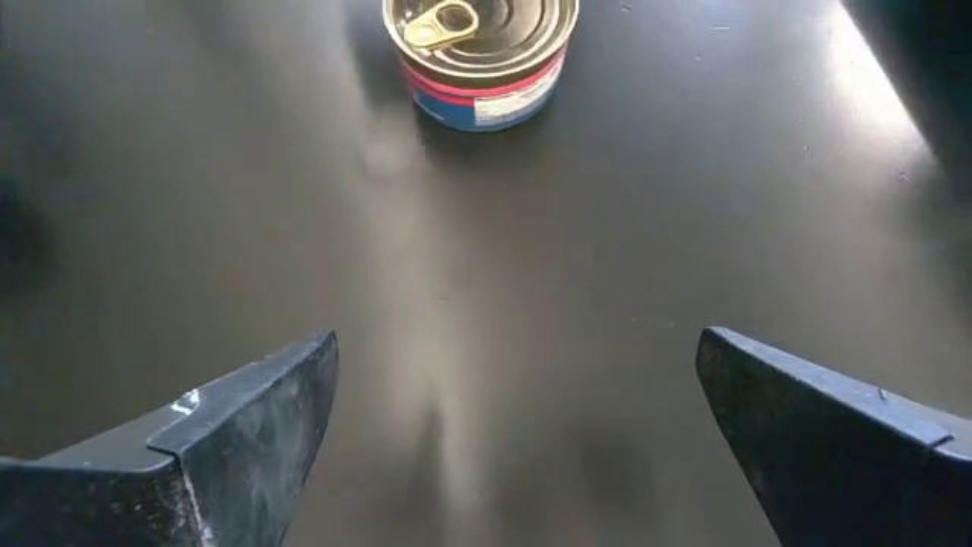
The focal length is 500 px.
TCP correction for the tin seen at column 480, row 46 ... Left by 1.2 cm and up by 7.3 cm
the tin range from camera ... 21.0 cm
